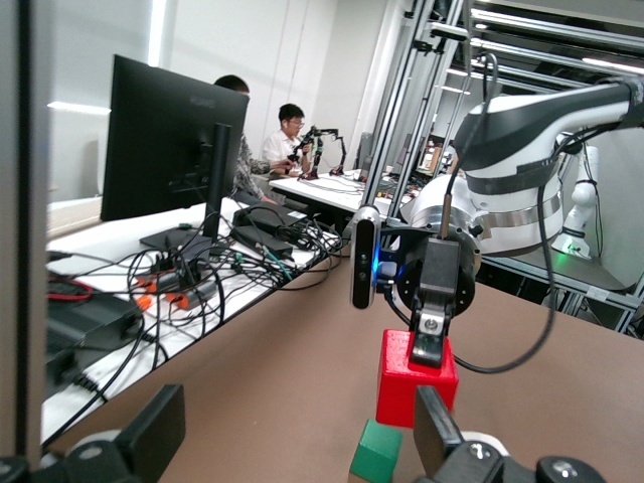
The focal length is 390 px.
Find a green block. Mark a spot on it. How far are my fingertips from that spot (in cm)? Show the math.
Where the fingertips would meet: at (300, 393), depth ≈ 16.4 cm
Green block: at (375, 452), depth ≈ 46.7 cm
Ahead = object depth − fingertip depth = 46.7 − 16.4 = 30.3 cm
Right of the fingertips ≈ 7.1 cm
Down from the fingertips ≈ 18.6 cm
Straight-line distance = √(ahead² + right² + down²) = √(30.3² + 7.1² + 18.6²) = 36.3 cm
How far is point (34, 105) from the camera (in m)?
0.192
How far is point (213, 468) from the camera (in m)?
0.446
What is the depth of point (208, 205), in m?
1.028
